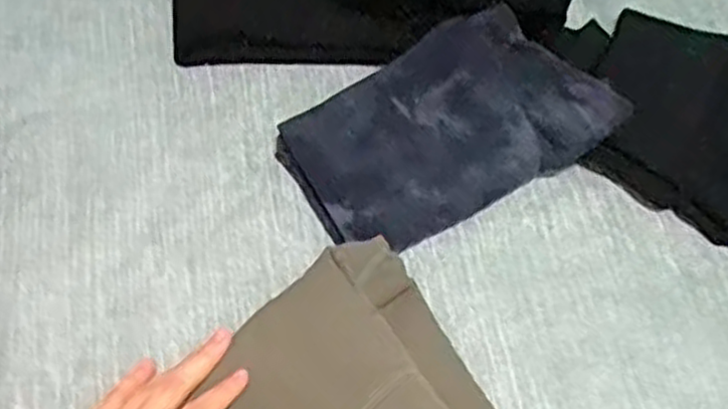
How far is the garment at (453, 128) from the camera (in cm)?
56.7
